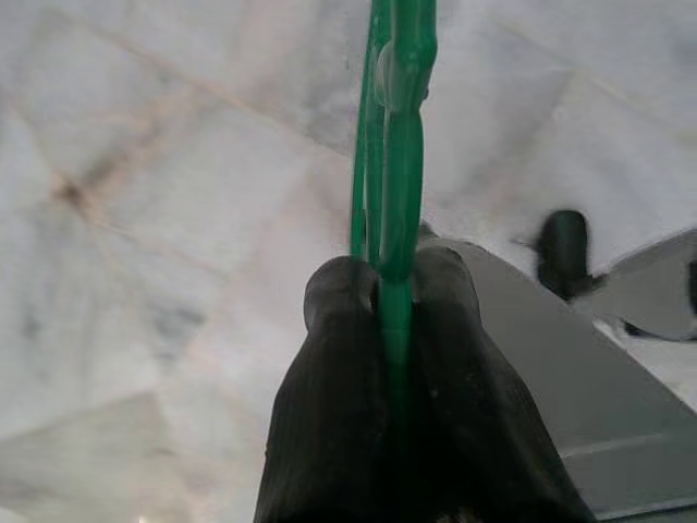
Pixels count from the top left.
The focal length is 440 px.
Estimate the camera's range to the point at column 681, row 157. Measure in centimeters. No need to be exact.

59cm

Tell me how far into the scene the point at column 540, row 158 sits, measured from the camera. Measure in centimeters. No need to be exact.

59cm

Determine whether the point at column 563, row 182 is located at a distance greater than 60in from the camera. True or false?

false

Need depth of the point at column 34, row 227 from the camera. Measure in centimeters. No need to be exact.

61cm

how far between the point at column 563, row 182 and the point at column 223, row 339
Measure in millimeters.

532mm

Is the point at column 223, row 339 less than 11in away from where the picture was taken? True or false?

false

